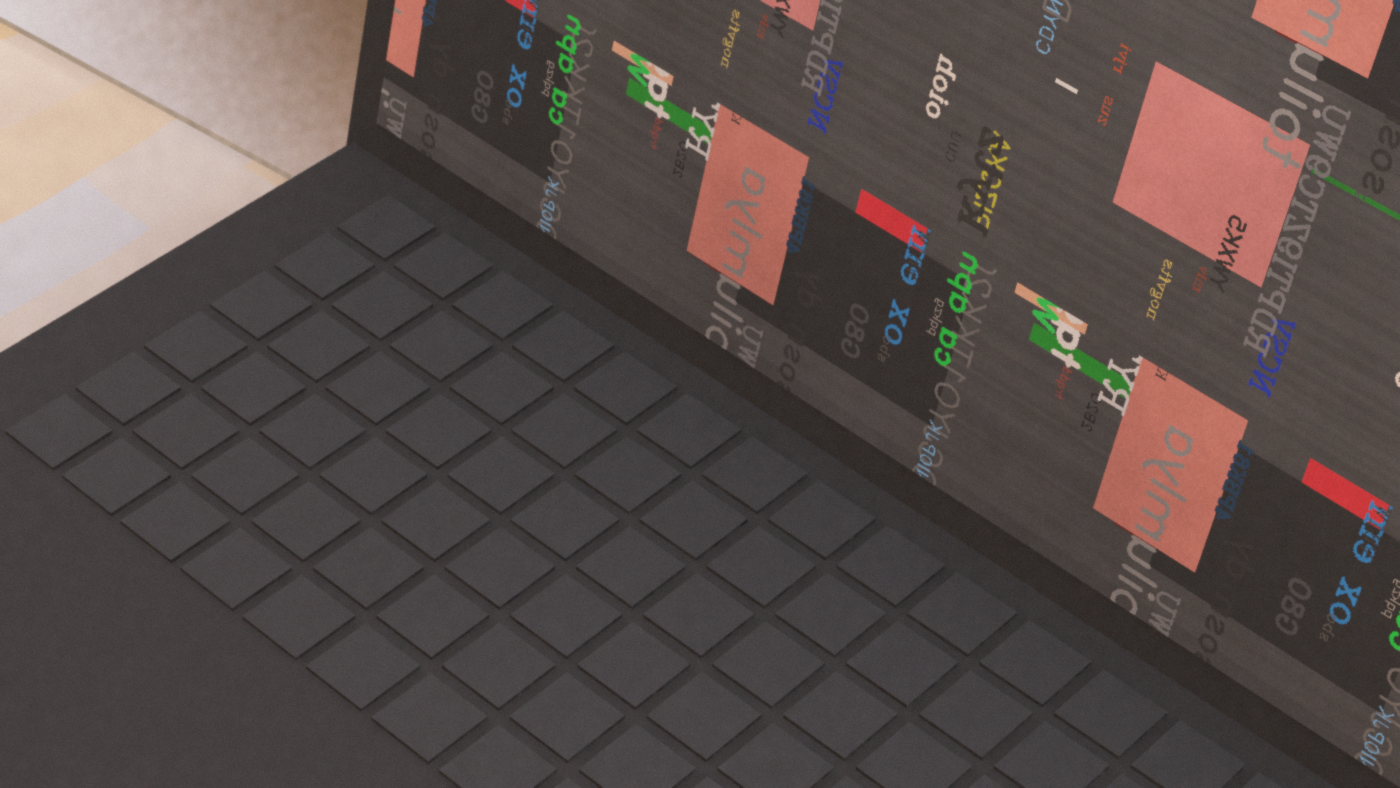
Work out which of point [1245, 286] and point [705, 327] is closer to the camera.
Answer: Point [1245, 286]
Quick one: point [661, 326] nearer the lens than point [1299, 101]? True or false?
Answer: False
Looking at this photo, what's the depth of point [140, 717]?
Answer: Roughly 60.9 cm
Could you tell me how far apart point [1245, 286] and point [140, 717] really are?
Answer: Roughly 22.8 cm
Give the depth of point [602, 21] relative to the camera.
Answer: Roughly 67.2 cm
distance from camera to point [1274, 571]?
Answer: Roughly 60.0 cm
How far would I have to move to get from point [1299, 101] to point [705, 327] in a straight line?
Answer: Roughly 16.4 cm
